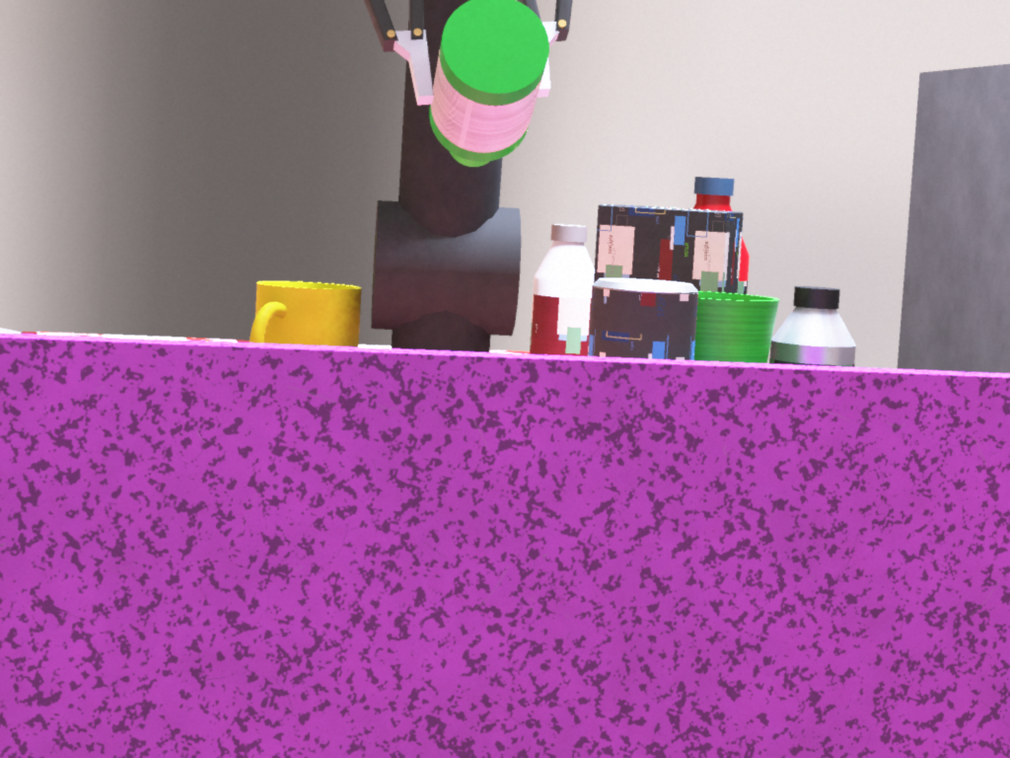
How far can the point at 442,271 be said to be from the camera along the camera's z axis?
145.3 cm

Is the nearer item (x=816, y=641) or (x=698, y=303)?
(x=816, y=641)

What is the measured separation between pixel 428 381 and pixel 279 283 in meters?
0.709

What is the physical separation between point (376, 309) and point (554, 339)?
26.2cm

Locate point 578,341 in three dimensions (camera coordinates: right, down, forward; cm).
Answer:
(6.1, -3.1, 169.1)

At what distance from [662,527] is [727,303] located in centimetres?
42.7

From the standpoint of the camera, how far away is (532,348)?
5.598ft

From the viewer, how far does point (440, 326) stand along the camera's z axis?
4.818ft

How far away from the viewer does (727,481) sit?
0.891 m

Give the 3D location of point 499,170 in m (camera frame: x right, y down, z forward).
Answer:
(-0.004, -0.150, 1.475)

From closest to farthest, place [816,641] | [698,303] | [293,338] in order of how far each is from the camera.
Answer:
1. [816,641]
2. [698,303]
3. [293,338]

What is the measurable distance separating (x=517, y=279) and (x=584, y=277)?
23.7cm

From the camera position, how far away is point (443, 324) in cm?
146.8

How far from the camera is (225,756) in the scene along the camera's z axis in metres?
0.860

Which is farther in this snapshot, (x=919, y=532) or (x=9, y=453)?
(x=919, y=532)

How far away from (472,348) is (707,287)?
0.175 metres

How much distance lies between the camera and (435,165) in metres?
1.446

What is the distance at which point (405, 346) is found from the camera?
1.479 m

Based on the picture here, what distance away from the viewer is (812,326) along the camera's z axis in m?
1.348

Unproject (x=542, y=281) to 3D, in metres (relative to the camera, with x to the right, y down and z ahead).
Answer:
(0.031, -0.080, 1.692)

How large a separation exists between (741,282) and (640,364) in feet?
2.262

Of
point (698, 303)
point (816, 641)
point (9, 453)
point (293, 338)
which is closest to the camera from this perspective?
point (9, 453)

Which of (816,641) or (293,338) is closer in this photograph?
(816,641)
